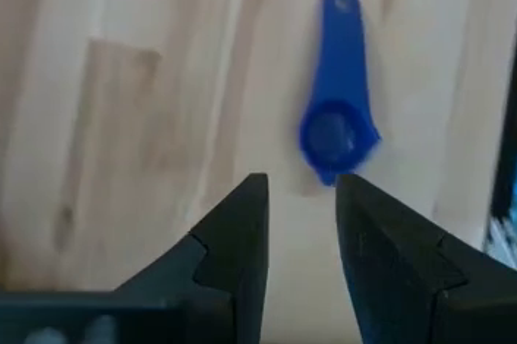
quick check: the cup at (x=337, y=125) left or right of the tool tip
Right.
What distance along the pointing axis separates the jaws from the cup at (x=337, y=125) (inches)?
~8.1 inches.
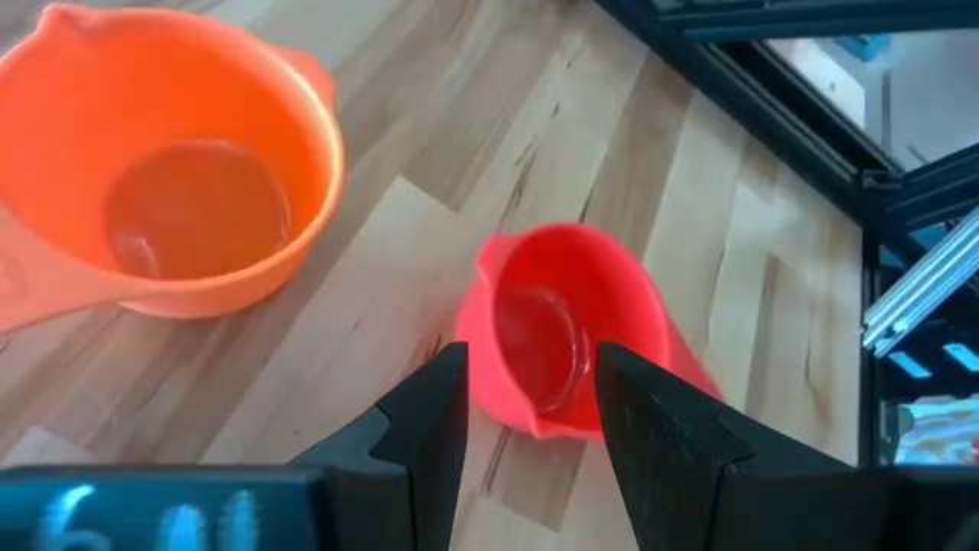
quick check: the black frame rail at (x=765, y=92) left or right of the tool tip
Right.
What distance along the pointing axis separates the jaws from the black frame rail at (x=765, y=92) (inches)?
~11.1 inches.
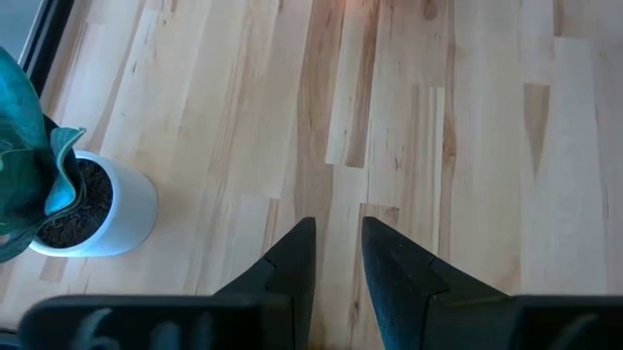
quick check: the plant pot at (x=97, y=206) left or right of the tool tip
Left.
What distance along the pointing axis separates the jaws from the plant pot at (x=97, y=206) (inches)?
~6.5 inches.
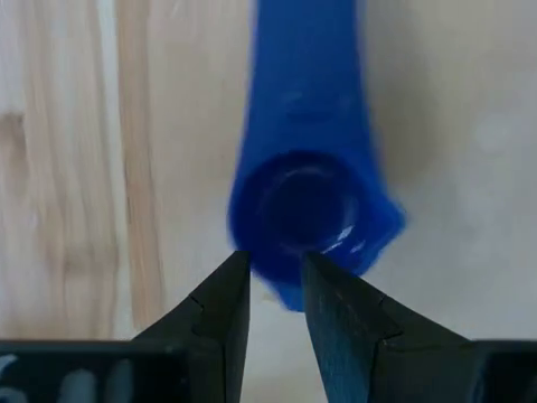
quick check: the separate blue cup at (x=309, y=213) left or right of the tool tip
Right.
What distance along the pointing axis separates the jaws from the separate blue cup at (x=309, y=213) (inches)?
~1.1 inches.
